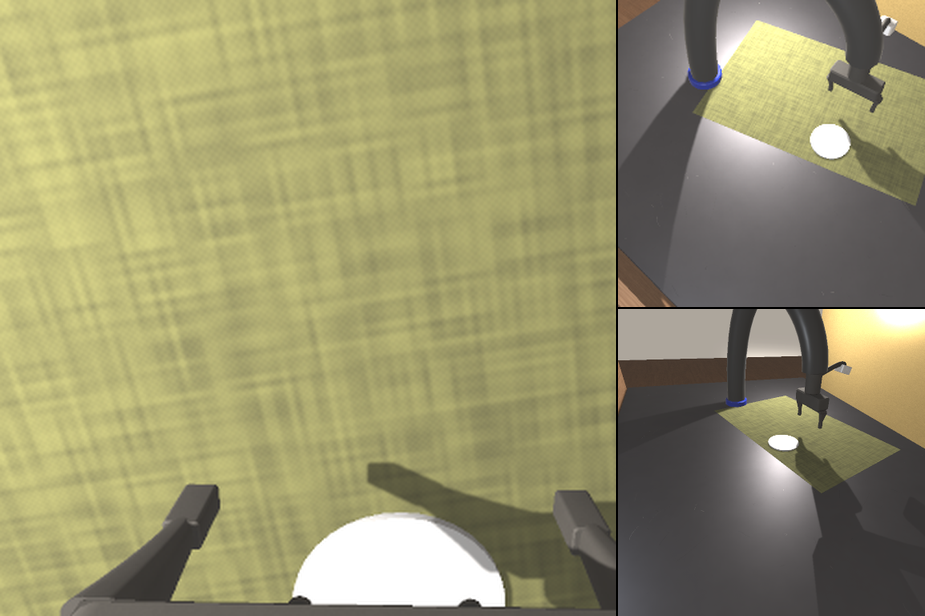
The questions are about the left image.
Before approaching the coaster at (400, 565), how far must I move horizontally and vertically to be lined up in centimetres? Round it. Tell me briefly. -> 1 cm right and 7 cm down in the gripper frame.
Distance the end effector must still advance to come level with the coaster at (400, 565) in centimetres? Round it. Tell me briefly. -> About 5 cm along the axis.
